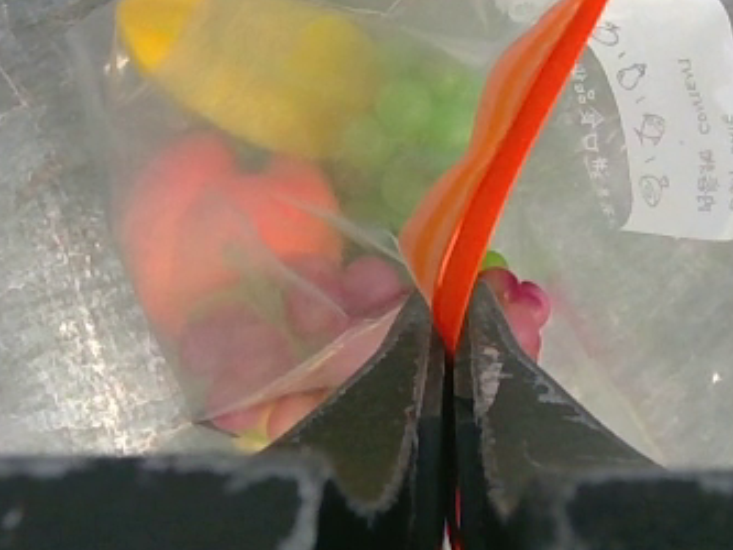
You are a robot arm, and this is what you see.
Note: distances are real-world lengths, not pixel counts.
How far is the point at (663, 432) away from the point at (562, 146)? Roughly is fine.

approximately 15 cm

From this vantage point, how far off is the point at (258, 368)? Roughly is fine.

approximately 36 cm

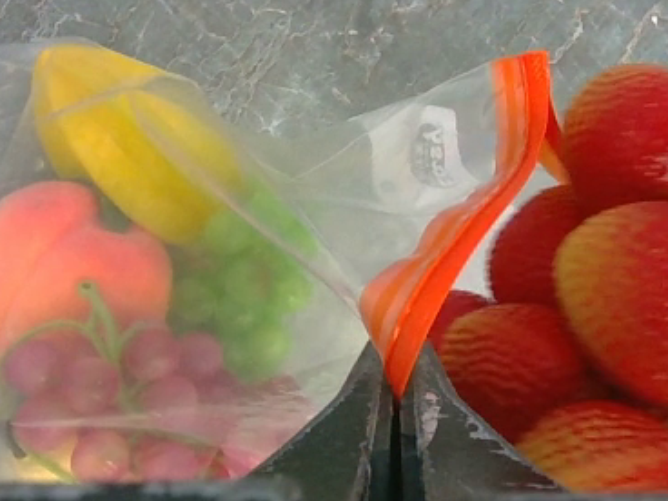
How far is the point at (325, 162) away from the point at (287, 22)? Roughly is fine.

approximately 7 cm

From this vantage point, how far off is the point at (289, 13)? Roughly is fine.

approximately 36 cm

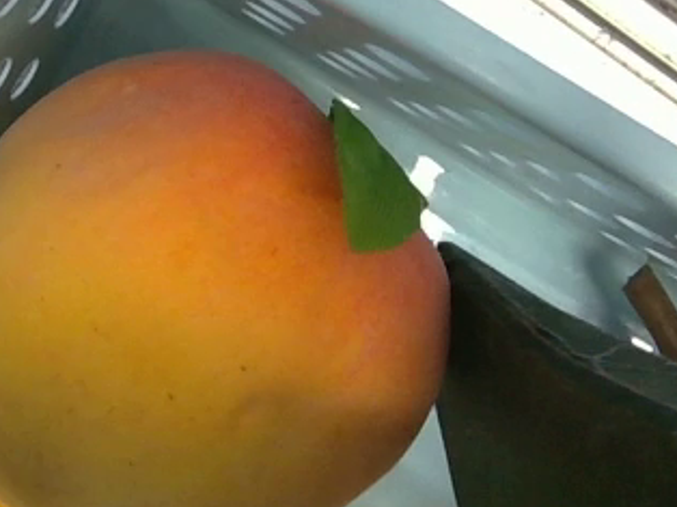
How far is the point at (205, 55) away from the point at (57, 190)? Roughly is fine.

approximately 3 cm

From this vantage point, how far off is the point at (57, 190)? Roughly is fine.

approximately 10 cm

